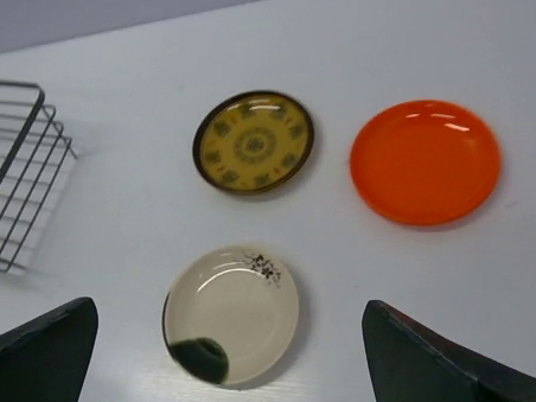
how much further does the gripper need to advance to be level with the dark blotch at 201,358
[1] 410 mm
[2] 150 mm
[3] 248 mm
[2] 150 mm
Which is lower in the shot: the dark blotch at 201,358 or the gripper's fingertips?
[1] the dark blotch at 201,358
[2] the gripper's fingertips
[1] the dark blotch at 201,358
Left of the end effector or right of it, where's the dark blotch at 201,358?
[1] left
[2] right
[1] left
